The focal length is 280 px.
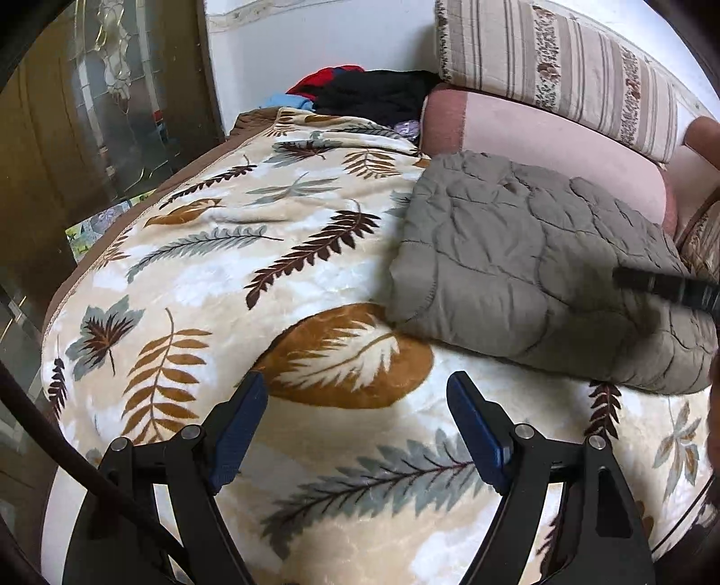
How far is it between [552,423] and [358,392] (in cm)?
18.5

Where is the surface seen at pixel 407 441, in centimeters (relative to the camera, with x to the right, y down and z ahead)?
(3.8, 10.8, 19.3)

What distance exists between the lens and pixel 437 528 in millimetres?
145

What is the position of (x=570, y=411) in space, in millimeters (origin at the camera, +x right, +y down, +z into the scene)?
(205, 106, 194)

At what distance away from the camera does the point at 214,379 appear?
21.6cm

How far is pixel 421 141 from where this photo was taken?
0.600 metres

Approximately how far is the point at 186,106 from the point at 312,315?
106.4 centimetres

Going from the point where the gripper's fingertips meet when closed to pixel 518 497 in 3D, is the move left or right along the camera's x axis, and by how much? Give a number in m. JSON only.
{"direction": "right", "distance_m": 0.039}

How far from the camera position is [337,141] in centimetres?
54.3

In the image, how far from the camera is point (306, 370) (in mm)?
230

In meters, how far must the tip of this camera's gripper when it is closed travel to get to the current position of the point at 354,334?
0.129

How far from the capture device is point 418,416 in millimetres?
206

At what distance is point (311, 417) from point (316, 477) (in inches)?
1.90

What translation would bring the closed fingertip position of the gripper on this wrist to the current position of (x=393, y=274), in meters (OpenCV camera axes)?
(0.028, -0.056, 0.084)

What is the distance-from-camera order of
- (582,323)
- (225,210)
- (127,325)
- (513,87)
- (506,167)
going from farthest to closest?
(513,87) → (225,210) → (506,167) → (127,325) → (582,323)

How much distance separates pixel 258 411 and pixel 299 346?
147mm

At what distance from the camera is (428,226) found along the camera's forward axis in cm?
22.6

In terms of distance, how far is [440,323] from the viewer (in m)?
0.220

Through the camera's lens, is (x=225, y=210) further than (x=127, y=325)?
Yes

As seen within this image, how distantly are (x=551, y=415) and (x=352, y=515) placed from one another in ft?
0.635

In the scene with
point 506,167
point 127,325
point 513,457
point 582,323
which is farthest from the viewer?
point 506,167

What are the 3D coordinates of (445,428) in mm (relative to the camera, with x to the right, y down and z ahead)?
(70, 102, 198)

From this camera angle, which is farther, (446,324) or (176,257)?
(176,257)

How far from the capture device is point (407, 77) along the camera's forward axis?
0.581 metres

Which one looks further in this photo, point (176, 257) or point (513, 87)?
point (513, 87)

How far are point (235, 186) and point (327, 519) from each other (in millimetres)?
547

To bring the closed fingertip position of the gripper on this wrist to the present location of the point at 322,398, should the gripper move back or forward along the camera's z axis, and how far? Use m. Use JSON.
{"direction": "forward", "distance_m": 0.084}
